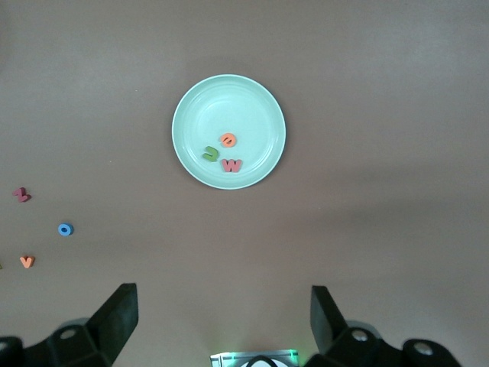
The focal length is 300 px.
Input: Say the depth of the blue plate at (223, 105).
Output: 52.4 centimetres.
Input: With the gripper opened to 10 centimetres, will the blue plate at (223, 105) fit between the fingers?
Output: No.
